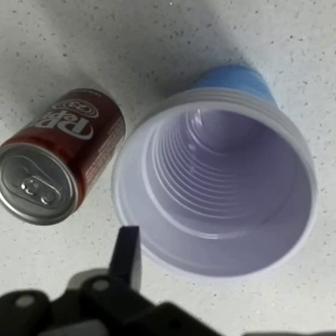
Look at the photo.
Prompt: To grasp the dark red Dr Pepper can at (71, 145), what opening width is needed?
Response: 54mm.

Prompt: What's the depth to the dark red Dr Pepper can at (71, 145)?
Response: 252mm.

